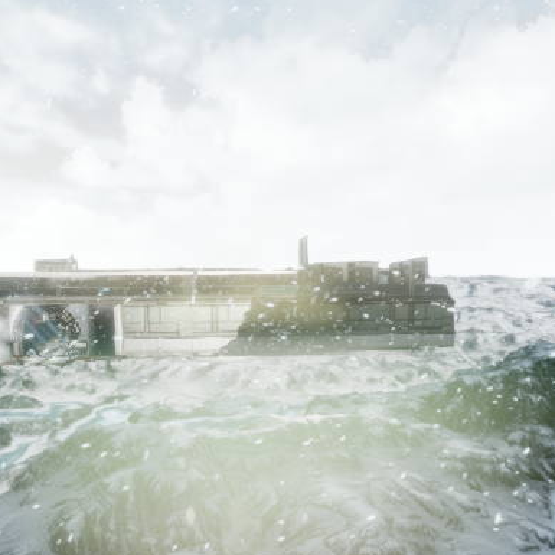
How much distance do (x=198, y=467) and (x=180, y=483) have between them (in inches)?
26.9

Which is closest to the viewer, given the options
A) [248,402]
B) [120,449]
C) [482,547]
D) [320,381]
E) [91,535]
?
[91,535]

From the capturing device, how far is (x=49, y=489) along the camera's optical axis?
8.43 metres

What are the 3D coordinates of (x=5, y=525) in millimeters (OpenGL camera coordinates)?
(-4903, -4482, -7536)

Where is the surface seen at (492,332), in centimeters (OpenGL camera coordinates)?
(1398, -385, -3085)

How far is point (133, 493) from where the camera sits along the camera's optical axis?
24.8 feet

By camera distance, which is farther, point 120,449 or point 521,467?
point 521,467

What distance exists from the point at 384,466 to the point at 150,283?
1976 cm

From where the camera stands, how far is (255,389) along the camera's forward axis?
18670 mm

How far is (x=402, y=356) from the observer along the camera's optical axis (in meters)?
24.7

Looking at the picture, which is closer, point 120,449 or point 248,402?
point 120,449

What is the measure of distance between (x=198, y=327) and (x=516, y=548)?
18.8 m

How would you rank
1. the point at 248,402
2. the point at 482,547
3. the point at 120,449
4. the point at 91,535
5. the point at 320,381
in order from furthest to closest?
the point at 320,381, the point at 248,402, the point at 120,449, the point at 482,547, the point at 91,535

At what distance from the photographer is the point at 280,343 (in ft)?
81.3

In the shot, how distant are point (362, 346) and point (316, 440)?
53.4 ft

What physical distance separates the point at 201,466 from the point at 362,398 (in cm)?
1057

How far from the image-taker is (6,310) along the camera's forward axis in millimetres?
22894

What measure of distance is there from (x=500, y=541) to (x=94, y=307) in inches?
839

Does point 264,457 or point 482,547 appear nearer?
point 482,547

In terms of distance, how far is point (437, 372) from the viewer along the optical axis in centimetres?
2140

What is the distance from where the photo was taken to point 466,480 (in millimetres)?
9522

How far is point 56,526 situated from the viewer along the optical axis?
716 centimetres

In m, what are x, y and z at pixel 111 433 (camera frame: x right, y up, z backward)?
(-3.64, -3.46, -9.58)
